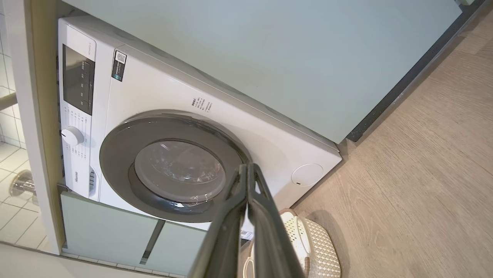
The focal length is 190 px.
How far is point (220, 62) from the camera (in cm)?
44.1
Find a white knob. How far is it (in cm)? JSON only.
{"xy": [71, 136], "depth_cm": 52.3}
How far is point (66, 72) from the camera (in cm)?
43.1
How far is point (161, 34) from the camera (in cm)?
40.1
